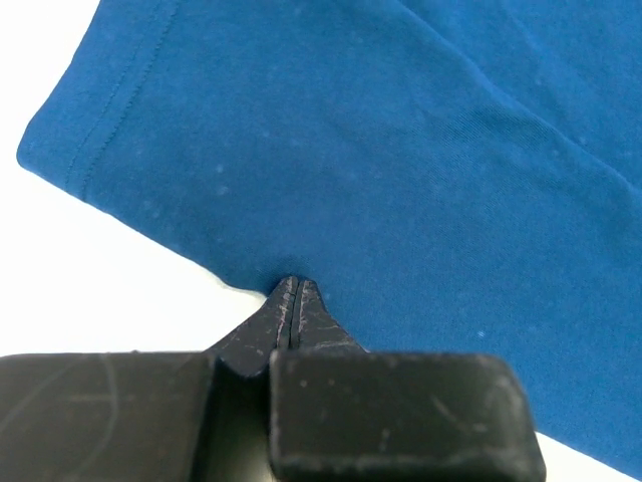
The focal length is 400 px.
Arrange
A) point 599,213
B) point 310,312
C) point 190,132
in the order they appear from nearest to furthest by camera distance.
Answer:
point 310,312
point 190,132
point 599,213

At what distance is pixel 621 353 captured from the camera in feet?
0.535

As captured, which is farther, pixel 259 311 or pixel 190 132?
pixel 190 132

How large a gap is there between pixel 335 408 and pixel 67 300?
0.153 metres

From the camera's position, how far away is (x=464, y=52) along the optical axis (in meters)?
0.158

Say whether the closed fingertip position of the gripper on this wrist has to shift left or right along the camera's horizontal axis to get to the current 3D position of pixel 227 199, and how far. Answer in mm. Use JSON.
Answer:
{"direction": "left", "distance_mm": 26}

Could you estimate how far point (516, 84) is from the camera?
162mm

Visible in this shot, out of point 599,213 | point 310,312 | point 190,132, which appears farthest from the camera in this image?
point 599,213

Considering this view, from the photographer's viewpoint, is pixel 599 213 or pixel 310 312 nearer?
pixel 310 312

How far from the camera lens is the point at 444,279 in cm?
15.7

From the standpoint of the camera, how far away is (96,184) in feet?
0.455

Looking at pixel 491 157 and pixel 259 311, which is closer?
pixel 259 311

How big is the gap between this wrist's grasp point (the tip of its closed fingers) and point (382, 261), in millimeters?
34

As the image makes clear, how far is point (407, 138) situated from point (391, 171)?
0.014m

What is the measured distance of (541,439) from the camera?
16.1 cm

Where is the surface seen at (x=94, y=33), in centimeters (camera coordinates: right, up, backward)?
(-7.9, 7.7, -14.1)

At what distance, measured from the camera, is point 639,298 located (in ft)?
0.538

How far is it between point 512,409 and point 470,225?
13.6 cm

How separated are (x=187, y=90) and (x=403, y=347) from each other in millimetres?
128

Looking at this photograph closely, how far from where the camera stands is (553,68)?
0.543ft

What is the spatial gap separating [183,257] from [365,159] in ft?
0.260

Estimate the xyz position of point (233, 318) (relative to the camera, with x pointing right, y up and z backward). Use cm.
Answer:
(-3.1, -2.9, -15.2)

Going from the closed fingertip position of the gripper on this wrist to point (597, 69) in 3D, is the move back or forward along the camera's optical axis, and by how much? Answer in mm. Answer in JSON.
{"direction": "forward", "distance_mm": 19}

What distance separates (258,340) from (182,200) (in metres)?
0.076

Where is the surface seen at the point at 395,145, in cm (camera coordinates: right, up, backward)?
(3.2, 3.9, -15.3)

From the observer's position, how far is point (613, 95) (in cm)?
16.8

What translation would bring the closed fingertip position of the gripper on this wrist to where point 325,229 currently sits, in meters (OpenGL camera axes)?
(0.010, 0.023, -0.002)
